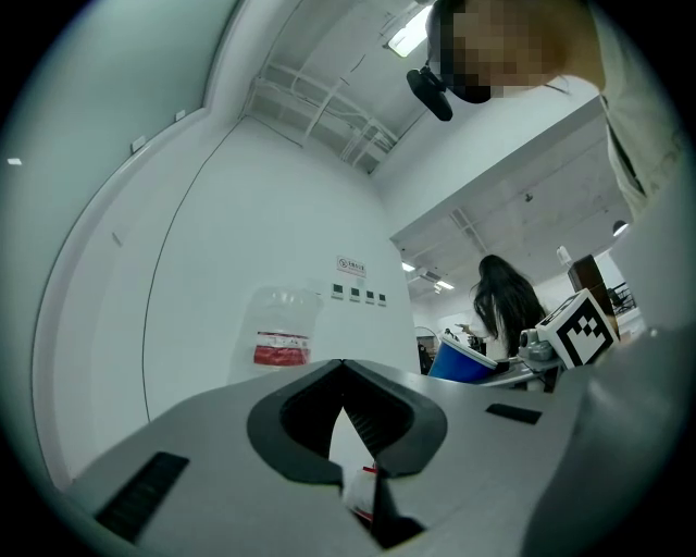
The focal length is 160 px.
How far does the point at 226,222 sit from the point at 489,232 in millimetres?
5470

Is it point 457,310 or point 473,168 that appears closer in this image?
point 473,168

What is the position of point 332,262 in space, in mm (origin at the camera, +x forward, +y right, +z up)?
(1099, -100, 103)

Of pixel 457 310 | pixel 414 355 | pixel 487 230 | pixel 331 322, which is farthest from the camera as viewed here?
pixel 457 310

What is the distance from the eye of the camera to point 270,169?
106.4 centimetres

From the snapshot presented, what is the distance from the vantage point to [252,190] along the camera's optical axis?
2.969 feet

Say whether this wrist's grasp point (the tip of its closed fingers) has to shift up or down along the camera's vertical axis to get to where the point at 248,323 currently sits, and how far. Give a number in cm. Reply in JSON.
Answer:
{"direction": "down", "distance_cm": 10.4}

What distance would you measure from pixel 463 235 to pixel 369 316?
4.158 m

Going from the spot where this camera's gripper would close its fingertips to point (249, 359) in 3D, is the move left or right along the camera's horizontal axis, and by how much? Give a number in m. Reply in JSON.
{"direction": "left", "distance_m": 0.318}

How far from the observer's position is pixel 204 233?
64.8 centimetres

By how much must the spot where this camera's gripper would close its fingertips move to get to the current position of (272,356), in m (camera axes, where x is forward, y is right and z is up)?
(0.344, -0.239, -0.190)

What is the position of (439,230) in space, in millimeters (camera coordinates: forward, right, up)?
(3581, 2246, 1161)

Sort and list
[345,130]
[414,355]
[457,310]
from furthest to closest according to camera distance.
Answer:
[457,310]
[345,130]
[414,355]

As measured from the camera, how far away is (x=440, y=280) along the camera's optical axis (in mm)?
5121

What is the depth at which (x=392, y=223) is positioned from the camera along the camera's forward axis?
1753 millimetres

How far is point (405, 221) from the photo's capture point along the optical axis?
62.75 inches

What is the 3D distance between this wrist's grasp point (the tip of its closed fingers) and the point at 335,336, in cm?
84.3

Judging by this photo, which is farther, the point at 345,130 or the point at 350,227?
the point at 345,130

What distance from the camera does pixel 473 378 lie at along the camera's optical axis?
0.131 meters

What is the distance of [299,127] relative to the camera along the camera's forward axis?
160.6 cm

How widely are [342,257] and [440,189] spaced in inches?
43.88

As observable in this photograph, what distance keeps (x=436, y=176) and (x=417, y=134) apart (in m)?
0.865

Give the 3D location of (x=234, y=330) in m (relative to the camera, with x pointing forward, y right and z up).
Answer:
(0.606, -0.483, -0.224)

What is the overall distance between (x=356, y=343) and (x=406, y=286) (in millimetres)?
878

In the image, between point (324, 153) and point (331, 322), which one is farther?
point (324, 153)

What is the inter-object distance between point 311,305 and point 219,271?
18.66 inches

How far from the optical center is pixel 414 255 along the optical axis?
4501 millimetres
